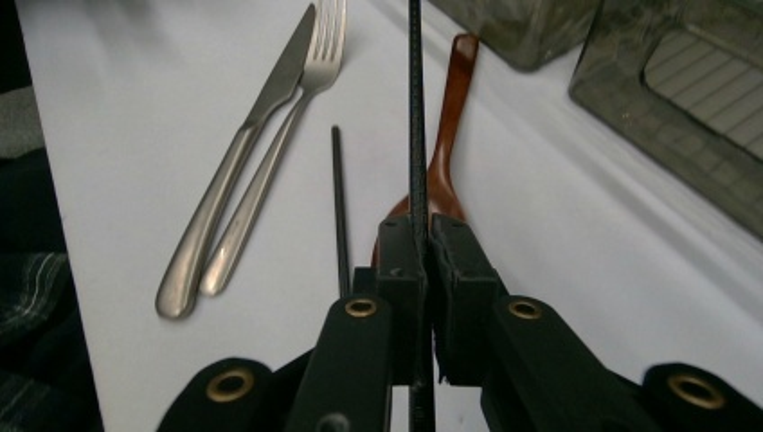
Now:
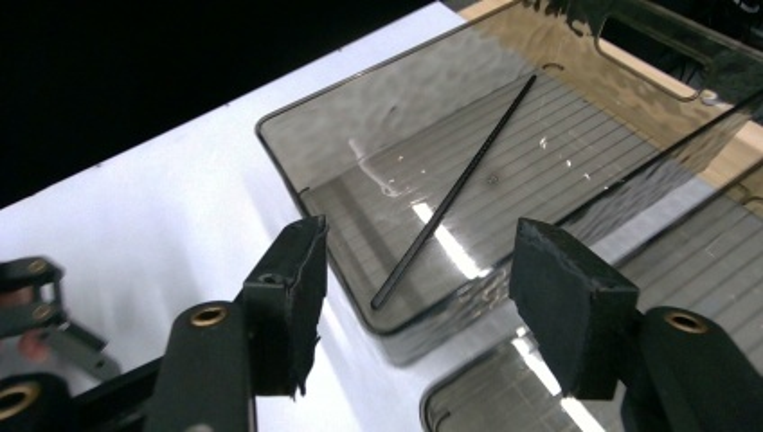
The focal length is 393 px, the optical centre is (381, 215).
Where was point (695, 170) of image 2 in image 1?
out of view
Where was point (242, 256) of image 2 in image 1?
out of view
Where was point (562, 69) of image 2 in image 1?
out of view
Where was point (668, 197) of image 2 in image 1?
out of view
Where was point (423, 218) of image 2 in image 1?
out of view
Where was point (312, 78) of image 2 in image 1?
out of view
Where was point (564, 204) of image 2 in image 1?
out of view
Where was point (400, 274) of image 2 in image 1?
out of view
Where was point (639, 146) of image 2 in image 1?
out of view
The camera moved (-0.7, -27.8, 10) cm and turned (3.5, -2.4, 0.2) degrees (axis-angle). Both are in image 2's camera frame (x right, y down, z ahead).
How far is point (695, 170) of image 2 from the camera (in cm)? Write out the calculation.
In image 1: out of view, so can't triangulate
Depth ≈ 24.8 cm
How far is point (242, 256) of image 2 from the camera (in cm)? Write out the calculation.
In image 1: out of view, so can't triangulate
Depth ≈ 28.2 cm
